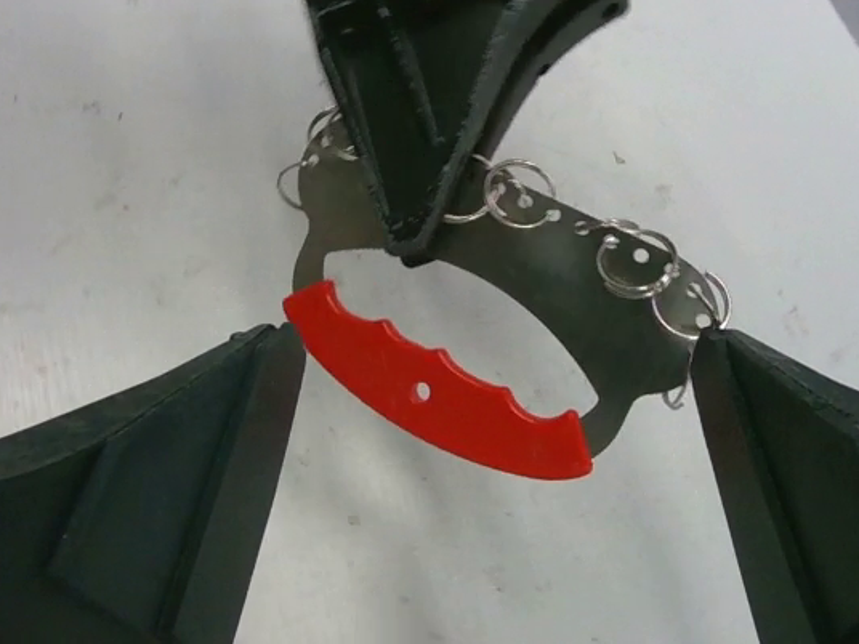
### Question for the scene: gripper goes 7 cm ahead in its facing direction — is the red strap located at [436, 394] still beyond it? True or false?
false

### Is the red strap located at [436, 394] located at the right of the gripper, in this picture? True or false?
false

